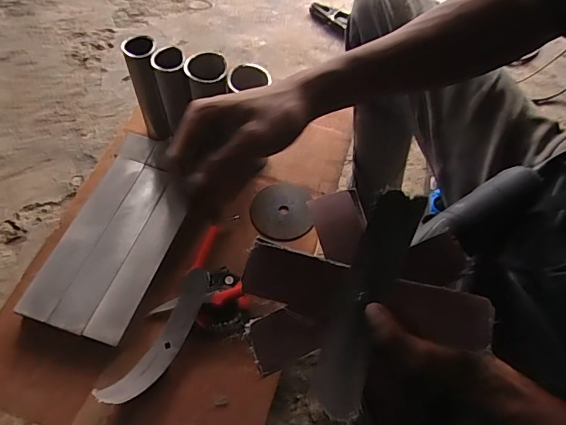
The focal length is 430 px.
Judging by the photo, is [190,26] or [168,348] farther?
[190,26]

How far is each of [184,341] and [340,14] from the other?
1.23 meters

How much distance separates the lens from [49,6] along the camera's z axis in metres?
1.39

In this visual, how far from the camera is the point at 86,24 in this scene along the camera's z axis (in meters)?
1.36

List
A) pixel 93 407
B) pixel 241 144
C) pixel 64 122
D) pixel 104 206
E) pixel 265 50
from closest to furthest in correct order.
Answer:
pixel 241 144, pixel 93 407, pixel 104 206, pixel 64 122, pixel 265 50

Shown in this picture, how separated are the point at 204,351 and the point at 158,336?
6.7 centimetres

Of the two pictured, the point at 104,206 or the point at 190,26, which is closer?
the point at 104,206

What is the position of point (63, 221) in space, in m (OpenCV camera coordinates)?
(-0.336, 0.013, 0.657)

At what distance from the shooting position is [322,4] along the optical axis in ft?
4.76

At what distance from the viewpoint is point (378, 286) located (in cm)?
38.1

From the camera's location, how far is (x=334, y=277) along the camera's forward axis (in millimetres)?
380

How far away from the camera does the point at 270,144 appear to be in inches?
13.17

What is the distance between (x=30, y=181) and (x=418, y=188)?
3.126ft

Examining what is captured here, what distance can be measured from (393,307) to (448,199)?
0.657ft

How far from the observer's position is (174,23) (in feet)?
4.53

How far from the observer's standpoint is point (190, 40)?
1.34 metres

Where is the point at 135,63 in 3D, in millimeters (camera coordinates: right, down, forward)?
(-210, -212, 609)

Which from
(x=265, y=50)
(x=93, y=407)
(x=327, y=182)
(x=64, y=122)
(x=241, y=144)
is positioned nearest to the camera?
(x=241, y=144)

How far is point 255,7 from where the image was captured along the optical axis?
56.50 inches

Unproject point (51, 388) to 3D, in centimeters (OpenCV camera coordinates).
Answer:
(-29.0, 22.0, 53.8)

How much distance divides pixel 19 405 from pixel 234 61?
3.578 ft

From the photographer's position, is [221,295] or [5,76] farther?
[5,76]

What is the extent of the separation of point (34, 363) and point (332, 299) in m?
0.42
